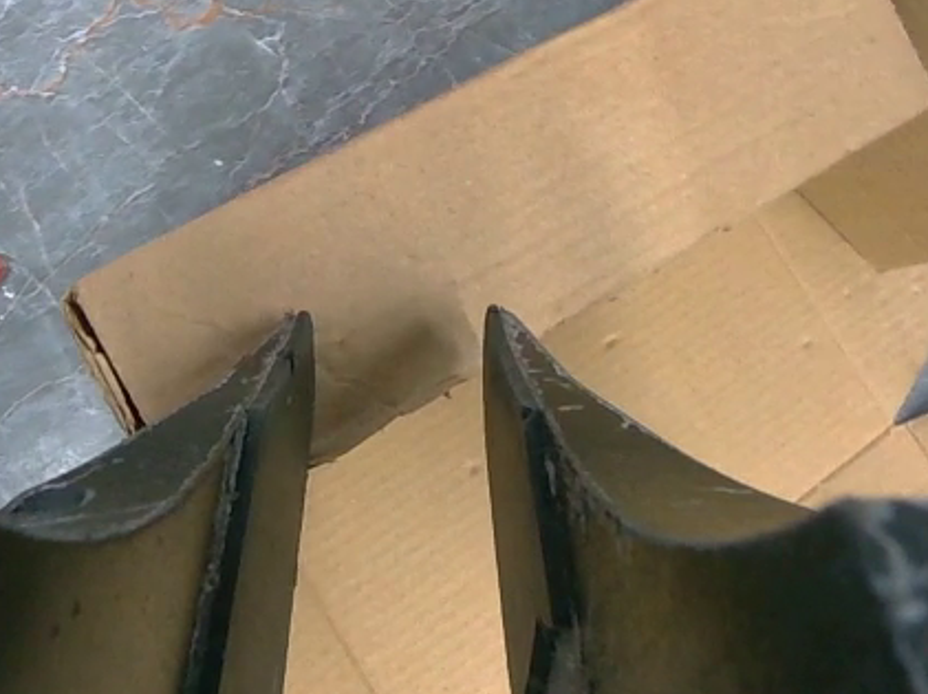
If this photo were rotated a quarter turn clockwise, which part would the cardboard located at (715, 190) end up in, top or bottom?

bottom

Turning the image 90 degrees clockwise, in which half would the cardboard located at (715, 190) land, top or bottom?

bottom

